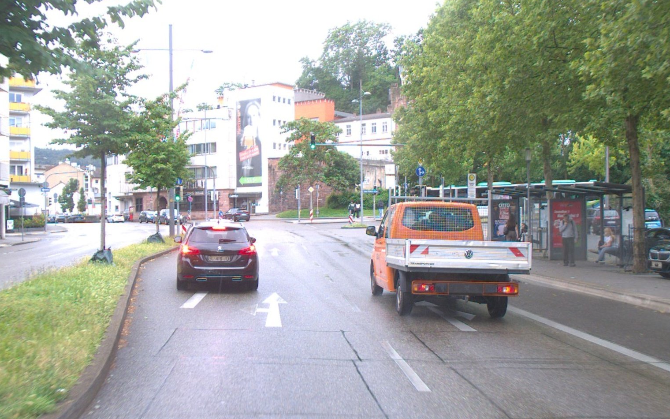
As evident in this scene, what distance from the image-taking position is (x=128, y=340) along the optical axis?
29.9 ft

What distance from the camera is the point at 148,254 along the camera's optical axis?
26.4 meters

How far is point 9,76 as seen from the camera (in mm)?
7516

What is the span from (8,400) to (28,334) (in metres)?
2.65

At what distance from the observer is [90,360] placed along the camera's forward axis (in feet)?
22.9

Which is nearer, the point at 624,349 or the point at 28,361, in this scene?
the point at 28,361

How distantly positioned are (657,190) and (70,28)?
48.7 metres

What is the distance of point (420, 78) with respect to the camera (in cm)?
3684

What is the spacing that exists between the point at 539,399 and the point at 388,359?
2155 mm

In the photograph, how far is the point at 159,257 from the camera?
27147 millimetres

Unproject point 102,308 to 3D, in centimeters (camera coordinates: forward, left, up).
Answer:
(1038, 344, -139)

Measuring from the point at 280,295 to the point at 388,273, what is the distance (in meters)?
2.48

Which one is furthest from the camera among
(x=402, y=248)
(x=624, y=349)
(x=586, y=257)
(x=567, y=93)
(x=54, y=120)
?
(x=586, y=257)

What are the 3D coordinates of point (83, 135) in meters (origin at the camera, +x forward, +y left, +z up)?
(18.48, 6.60, 1.86)

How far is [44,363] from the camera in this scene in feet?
21.3

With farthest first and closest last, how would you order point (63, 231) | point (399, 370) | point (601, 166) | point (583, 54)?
point (63, 231) → point (601, 166) → point (583, 54) → point (399, 370)

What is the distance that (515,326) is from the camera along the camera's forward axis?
11217mm

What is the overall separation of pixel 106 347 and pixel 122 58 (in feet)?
38.8

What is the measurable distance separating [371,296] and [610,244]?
46.0 feet

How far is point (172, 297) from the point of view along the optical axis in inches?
561

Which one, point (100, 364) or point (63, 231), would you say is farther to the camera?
point (63, 231)

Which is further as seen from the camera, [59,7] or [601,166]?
[601,166]

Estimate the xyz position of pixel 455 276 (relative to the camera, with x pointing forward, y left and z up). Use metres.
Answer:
(13.00, -2.19, -1.16)
